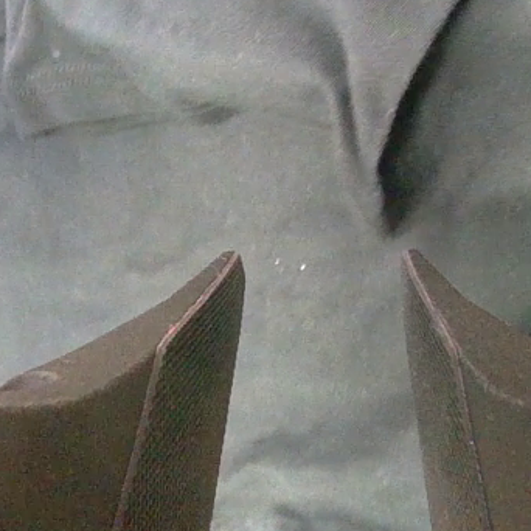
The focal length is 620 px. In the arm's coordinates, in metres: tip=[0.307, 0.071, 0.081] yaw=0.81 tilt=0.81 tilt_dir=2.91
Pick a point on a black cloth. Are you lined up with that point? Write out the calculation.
Black cloth: at (505, 42)
Where the gripper would land if lowered straight down: (412, 211)
Error right in the picture ≈ 0.029 m
Error up in the picture ≈ 0.054 m
Picture right, in the arm's axes = (cos(yaw), sin(yaw)) = (cos(0.81), sin(0.81)) = (0.689, 0.724)
Picture up, in the arm's axes = (-sin(yaw), cos(yaw)) = (-0.724, 0.689)
Move = error right × picture right + error up × picture up = 0.029 × (0.689, 0.724) + 0.054 × (-0.724, 0.689) = (-0.019, 0.058) m
Target = tip + move = (0.307, 0.071) + (-0.019, 0.058) = (0.288, 0.129) m
Length of the move = √((-0.019)² + 0.058²) = 0.061 m
Lined up (within 0.02 m)? 0.061 ≥ 0.02, so no
